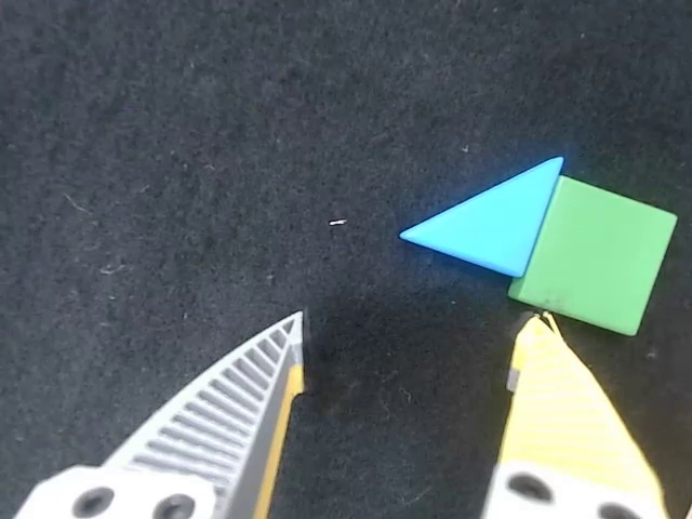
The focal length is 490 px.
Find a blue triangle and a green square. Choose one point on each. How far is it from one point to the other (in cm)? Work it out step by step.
Blue triangle: pixel (491, 229), depth ≈ 12.8 cm
Green square: pixel (601, 243), depth ≈ 13.0 cm
Difference across the image ≈ 3.0 cm
Depth difference = 13.0 − 12.8 = 0.2 cm
Total distance = √(difference across the image² + depth difference²) = √(3.0² + 0.2²) = 3.0 cm
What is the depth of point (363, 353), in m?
0.137
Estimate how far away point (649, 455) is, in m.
0.145
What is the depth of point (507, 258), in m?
0.129
